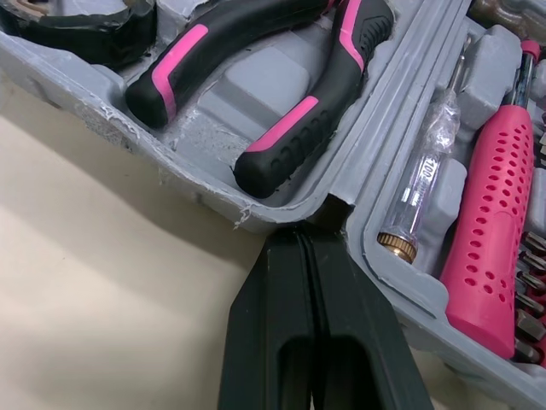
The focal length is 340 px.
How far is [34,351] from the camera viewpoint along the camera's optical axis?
0.259ft

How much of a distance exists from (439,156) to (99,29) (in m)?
0.11

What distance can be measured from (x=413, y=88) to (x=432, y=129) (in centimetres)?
1.6

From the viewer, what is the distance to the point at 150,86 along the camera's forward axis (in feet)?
0.29

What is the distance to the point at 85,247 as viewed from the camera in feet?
0.30

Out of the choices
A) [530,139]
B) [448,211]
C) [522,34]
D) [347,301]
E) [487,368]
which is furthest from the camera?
[522,34]

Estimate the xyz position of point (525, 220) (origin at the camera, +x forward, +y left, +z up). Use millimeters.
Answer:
(125, -95, -6)

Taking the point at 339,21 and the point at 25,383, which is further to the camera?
the point at 339,21

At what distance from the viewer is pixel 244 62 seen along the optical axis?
11.3 centimetres

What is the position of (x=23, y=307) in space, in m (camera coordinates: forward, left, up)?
(0.082, 0.062, -0.026)

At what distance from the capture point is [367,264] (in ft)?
0.27

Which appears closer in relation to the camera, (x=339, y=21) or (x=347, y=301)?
(x=347, y=301)

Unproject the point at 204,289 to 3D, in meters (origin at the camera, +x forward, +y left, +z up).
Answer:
(0.094, 0.019, -0.024)

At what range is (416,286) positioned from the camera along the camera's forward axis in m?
0.08

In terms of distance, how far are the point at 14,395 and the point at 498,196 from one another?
0.15 metres

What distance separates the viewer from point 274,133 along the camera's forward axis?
92 mm

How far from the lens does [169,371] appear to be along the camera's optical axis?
8.4cm

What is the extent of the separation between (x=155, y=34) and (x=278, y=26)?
0.04 metres

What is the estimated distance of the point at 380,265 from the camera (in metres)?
0.08

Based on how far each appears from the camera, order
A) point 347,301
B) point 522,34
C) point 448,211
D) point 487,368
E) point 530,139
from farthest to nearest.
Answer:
point 522,34, point 530,139, point 448,211, point 487,368, point 347,301

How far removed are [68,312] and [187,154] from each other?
5.2 centimetres

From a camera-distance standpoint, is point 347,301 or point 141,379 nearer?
point 347,301
